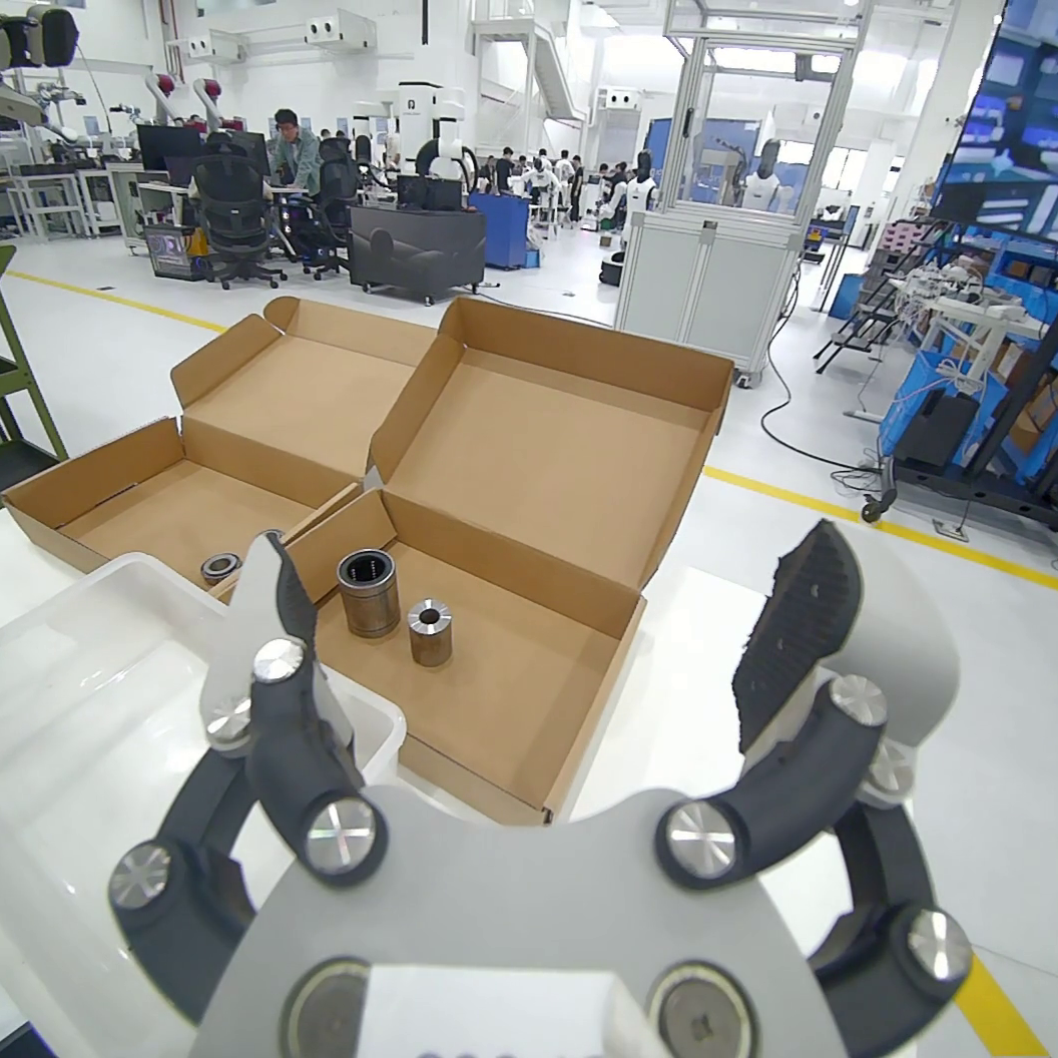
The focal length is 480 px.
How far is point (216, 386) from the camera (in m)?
0.651
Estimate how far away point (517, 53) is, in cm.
518.8
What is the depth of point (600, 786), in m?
0.368
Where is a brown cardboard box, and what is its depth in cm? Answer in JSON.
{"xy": [285, 406], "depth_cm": 62.5}
